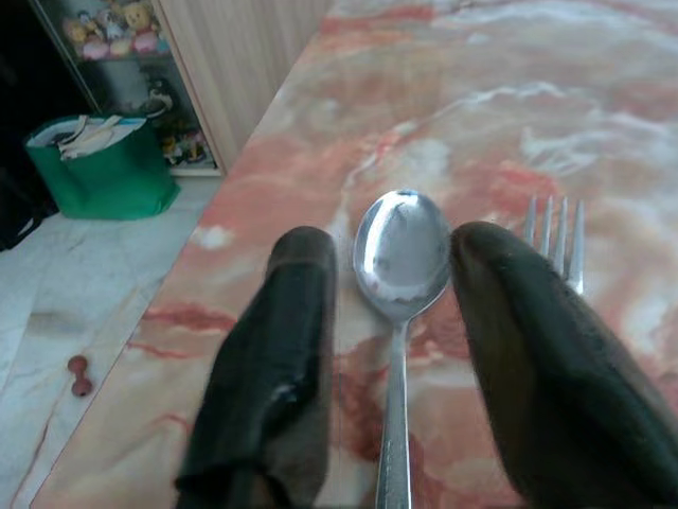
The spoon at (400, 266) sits 16 cm from the camera.
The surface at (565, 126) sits 24 cm from the camera.
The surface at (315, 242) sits 9 cm from the camera.
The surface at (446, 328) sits 15 cm from the camera.
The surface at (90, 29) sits 128 cm from the camera.
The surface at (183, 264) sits 20 cm from the camera.
